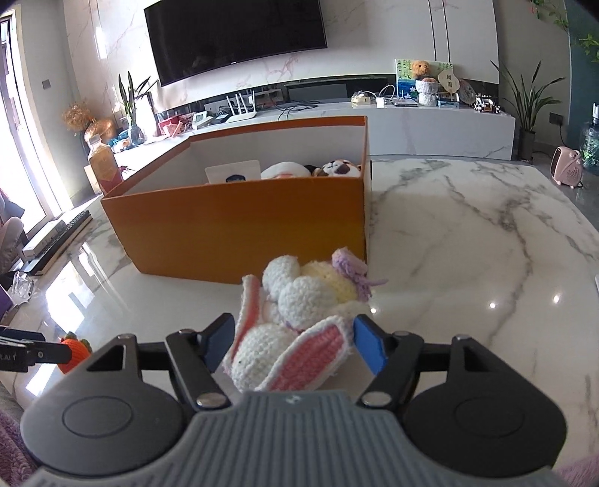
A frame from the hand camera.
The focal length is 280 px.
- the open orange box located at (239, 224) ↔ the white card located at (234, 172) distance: 6cm
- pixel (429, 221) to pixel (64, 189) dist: 302cm
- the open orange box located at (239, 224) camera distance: 23cm
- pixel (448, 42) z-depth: 122cm
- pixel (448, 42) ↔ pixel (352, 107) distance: 86cm
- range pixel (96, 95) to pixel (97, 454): 297cm
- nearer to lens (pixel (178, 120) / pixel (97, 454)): Pixel (97, 454)
